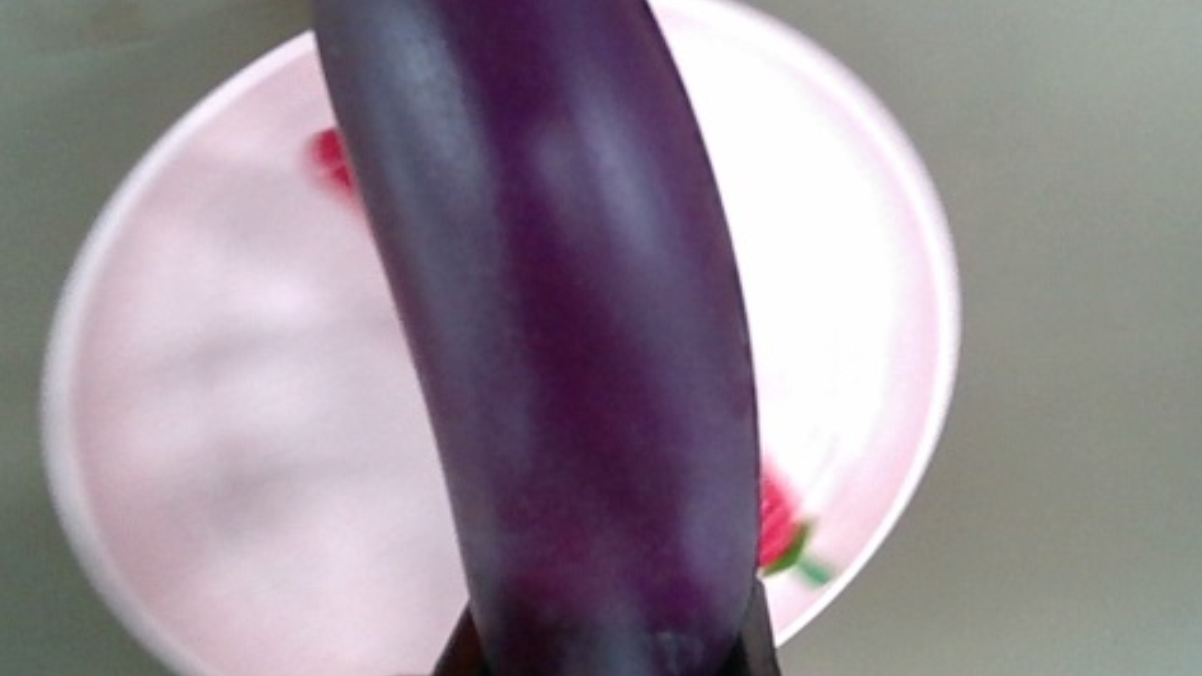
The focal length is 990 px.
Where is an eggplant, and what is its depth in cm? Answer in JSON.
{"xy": [509, 100], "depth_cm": 9.1}
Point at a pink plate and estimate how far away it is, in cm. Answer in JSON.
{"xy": [240, 448], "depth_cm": 21.9}
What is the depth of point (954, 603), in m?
0.323
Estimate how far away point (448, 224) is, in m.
0.095
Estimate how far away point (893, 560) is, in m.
0.308
